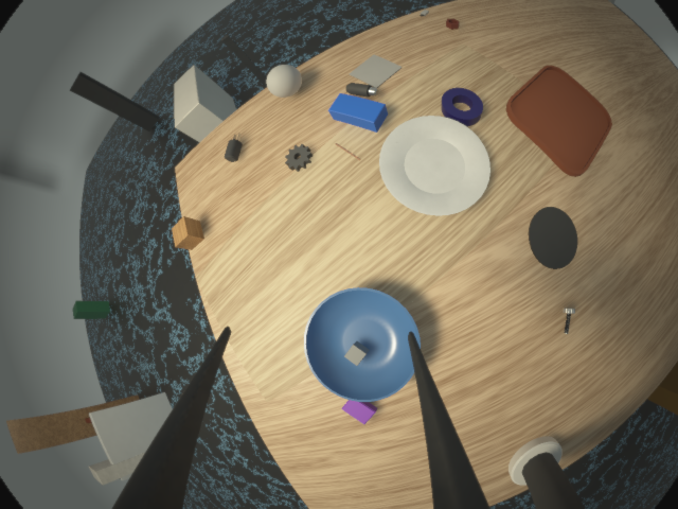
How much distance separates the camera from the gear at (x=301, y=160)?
37.5 centimetres.

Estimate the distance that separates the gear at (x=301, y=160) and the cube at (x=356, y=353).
It comes to 29.4 centimetres.

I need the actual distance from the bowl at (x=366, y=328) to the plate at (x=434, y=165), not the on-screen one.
Somewhere around 23.9 centimetres.

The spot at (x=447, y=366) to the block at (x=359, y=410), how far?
13.3 centimetres

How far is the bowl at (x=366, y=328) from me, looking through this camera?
That's 32.1 centimetres.

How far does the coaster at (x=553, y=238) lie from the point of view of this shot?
Estimated at 25.3 centimetres.

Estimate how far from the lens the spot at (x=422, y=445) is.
The depth is 27.7 centimetres.

